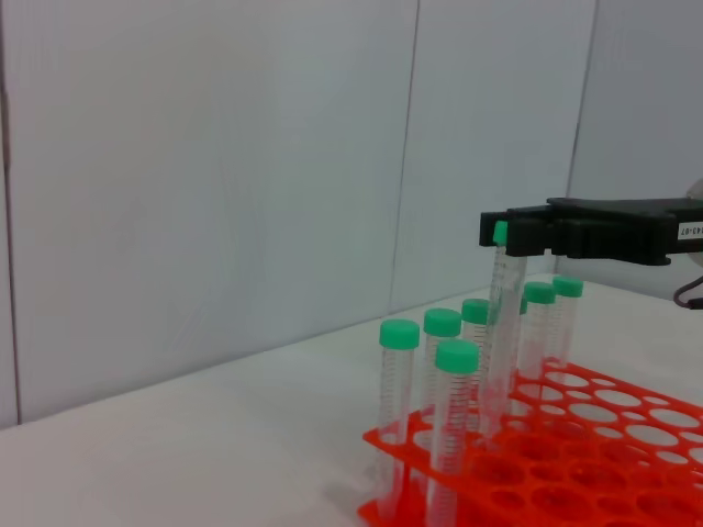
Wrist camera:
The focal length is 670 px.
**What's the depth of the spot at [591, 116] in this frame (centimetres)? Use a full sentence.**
Looking through the camera, the spot at [591, 116] is about 90.0 cm away.

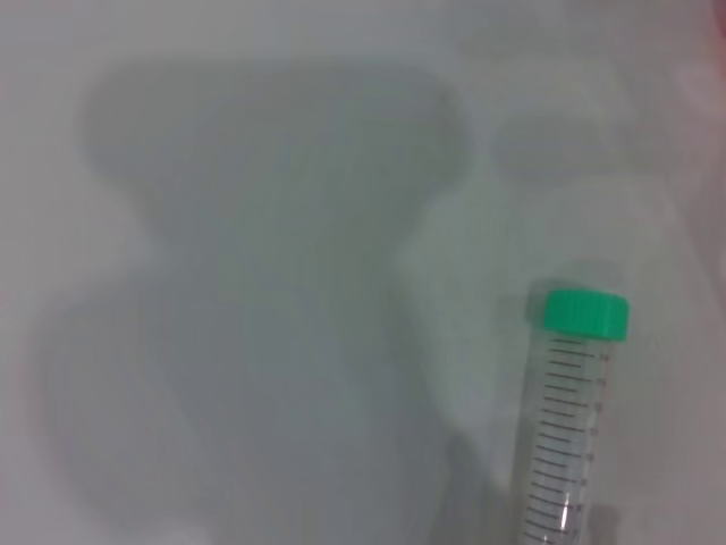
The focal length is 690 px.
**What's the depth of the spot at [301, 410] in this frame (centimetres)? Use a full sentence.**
Looking through the camera, the spot at [301, 410] is about 18.2 cm away.

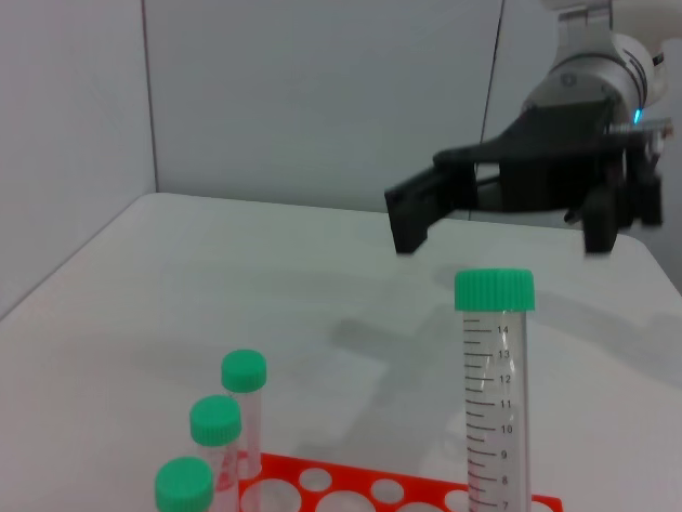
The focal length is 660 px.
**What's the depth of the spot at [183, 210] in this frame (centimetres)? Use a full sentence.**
Looking through the camera, the spot at [183, 210] is about 72.7 cm away.

